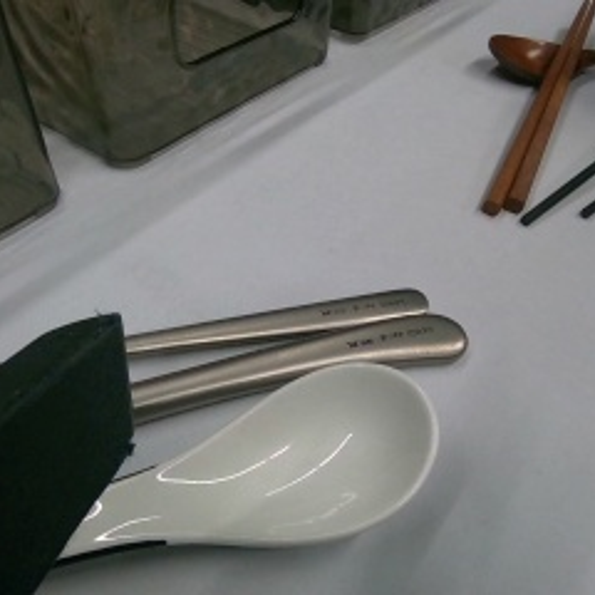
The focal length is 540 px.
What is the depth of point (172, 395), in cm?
14.9
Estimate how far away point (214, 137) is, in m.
0.241
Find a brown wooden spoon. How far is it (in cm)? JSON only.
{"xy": [521, 55], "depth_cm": 30.3}
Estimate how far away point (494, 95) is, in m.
0.300
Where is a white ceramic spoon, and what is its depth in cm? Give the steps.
Pixel: (313, 464)
Endpoints: (220, 429), (278, 544)
Span in the image = √((278 − 220)² + (544 − 429)²) = 129 px
Physical span ≈ 3.2 cm
Depth = focal length × physical span / span in the image = 540 × 3.2 / 129 = 13.4 cm
